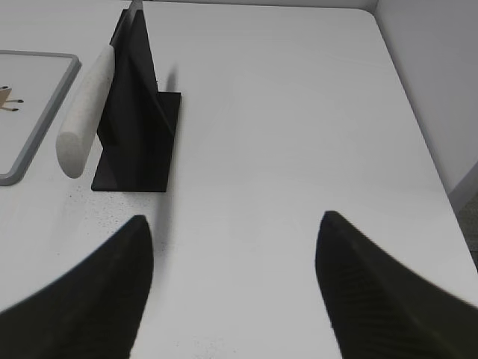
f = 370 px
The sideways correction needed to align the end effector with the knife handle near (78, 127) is 10 cm to the left.
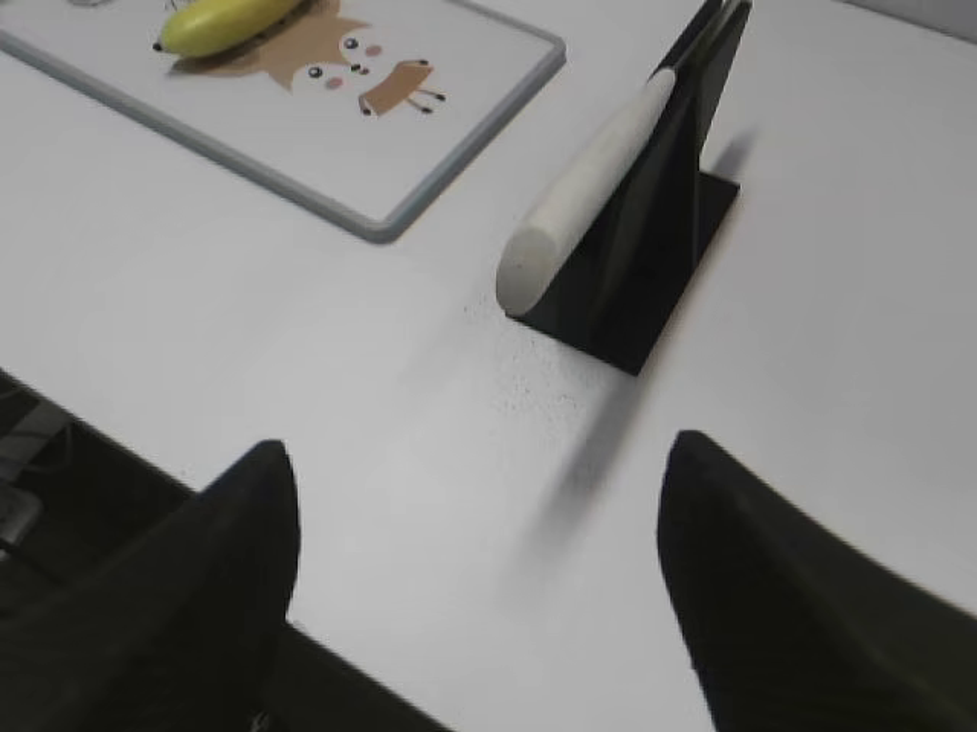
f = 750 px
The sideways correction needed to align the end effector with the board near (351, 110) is 8 cm to the left.
